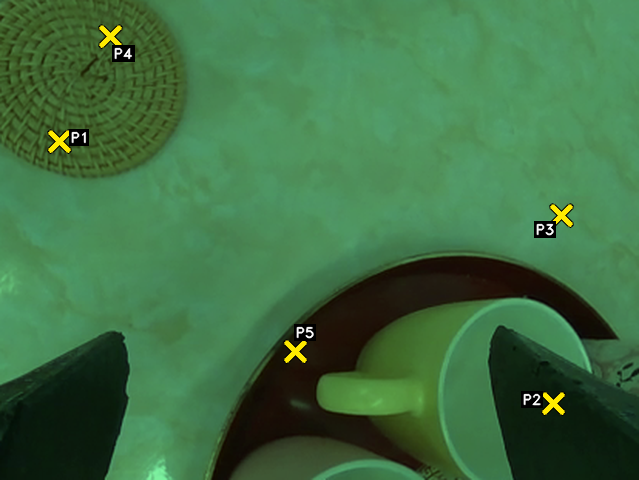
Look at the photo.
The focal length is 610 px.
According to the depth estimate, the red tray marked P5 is 312 mm from the camera.
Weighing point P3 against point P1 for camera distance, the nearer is point P1.
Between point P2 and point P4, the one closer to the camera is point P2.
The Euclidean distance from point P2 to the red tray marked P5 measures 213 mm.
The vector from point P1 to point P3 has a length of 308 mm.
